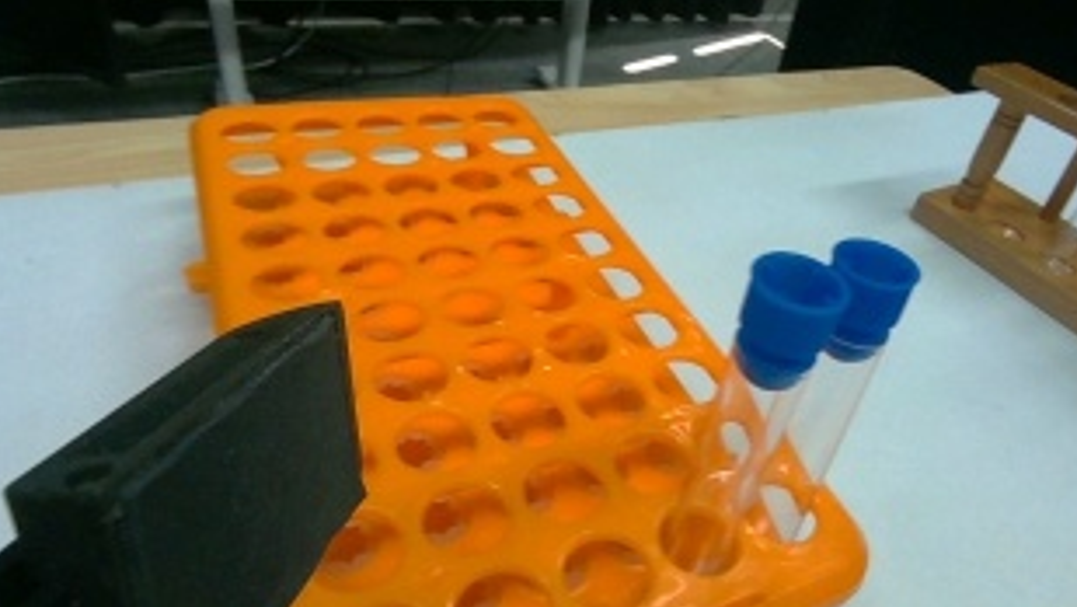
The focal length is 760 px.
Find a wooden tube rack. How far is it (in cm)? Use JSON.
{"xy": [984, 221], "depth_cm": 38.9}
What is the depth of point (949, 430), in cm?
28.2
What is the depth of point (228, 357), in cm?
7.1
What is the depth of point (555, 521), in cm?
16.4
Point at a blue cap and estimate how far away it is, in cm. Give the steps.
Position in the image: (796, 301)
Edges: (749, 376), (813, 260)
Span in pixels = sqrt((813 - 749)^2 + (376 - 260)^2) = 132 px
True span ≈ 2.2 cm
Distance from the camera = focal length * true span / span in pixels = 760 * 2.2 / 132 = 12.7 cm
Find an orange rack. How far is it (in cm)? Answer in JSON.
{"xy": [500, 605], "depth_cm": 15.1}
